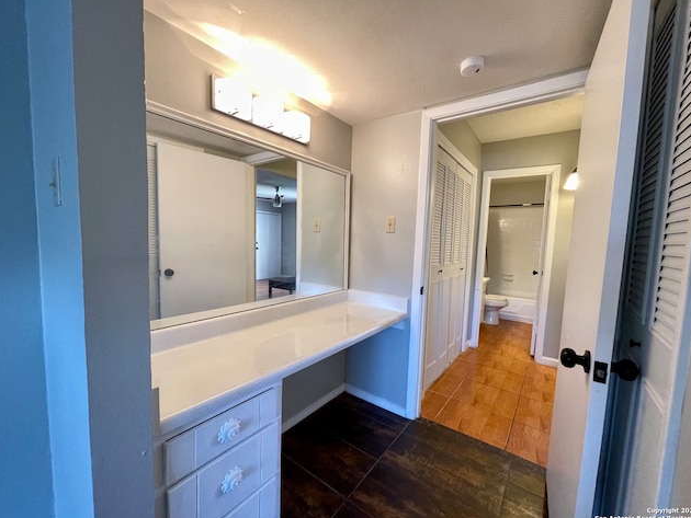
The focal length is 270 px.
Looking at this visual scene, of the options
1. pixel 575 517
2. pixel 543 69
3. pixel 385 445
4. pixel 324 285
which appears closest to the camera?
pixel 575 517

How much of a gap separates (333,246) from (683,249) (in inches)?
67.4

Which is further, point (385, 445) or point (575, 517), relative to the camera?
point (385, 445)

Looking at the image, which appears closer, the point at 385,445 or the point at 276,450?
the point at 276,450

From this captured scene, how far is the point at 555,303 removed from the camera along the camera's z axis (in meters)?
2.62

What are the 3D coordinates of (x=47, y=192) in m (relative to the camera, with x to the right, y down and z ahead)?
(-0.70, -0.16, 0.64)

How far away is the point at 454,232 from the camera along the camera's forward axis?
98.0 inches

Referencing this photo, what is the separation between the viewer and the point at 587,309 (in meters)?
0.85

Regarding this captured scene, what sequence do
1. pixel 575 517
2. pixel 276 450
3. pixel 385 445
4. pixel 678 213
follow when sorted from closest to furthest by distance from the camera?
pixel 678 213 → pixel 575 517 → pixel 276 450 → pixel 385 445

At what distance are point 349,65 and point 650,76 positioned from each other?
3.61ft

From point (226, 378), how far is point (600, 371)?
1.12 m

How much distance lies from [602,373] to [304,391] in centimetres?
162

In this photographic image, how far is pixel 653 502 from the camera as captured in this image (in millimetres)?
528

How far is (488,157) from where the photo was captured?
2.95m

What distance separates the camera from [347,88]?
4.96ft

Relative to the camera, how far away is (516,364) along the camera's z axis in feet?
8.90

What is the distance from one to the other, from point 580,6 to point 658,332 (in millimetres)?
1110

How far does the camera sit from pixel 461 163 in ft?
8.01

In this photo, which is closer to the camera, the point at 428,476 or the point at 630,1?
the point at 630,1

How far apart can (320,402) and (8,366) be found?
1.67 meters

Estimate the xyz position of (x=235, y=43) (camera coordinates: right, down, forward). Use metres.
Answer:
(-0.49, -0.95, 1.19)

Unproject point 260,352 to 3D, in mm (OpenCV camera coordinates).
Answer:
(-370, 406, 1168)

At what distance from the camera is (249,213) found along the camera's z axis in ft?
5.03
